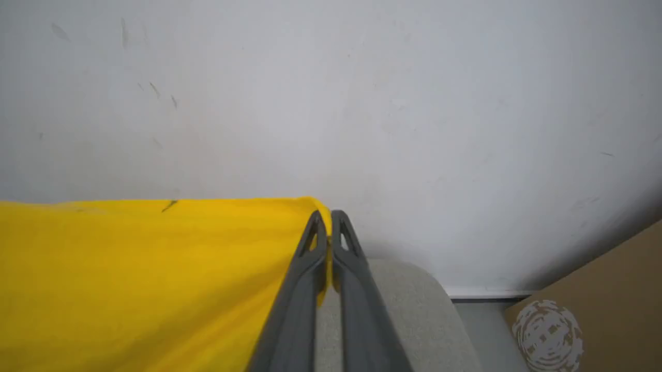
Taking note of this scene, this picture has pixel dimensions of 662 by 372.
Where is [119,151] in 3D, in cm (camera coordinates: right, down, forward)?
(-27.6, -4.4, 32.9)

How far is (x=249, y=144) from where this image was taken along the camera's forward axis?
0.342 meters

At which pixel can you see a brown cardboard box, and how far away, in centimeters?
[595,309], 54.0 centimeters

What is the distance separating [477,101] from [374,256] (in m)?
0.377

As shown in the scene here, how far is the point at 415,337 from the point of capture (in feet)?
1.167

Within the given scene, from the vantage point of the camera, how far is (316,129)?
1.101 feet

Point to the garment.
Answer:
[129,283]

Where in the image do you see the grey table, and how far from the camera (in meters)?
(399, 309), 0.383 meters

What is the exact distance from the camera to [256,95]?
295 mm

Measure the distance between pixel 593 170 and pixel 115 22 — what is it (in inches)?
28.48

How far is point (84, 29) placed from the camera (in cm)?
23.2

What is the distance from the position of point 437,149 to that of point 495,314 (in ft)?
2.268

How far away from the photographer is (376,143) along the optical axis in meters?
0.359

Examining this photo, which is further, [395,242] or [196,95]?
[395,242]

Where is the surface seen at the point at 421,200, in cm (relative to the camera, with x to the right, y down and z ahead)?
(16.6, 3.0, 45.5)

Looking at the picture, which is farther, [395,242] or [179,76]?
[395,242]

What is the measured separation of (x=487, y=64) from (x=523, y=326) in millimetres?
778

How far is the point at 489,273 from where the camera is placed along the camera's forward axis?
27.54 inches

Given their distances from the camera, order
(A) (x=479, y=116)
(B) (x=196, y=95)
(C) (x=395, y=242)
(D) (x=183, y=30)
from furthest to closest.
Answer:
(C) (x=395, y=242), (A) (x=479, y=116), (B) (x=196, y=95), (D) (x=183, y=30)

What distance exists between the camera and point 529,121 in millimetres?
354
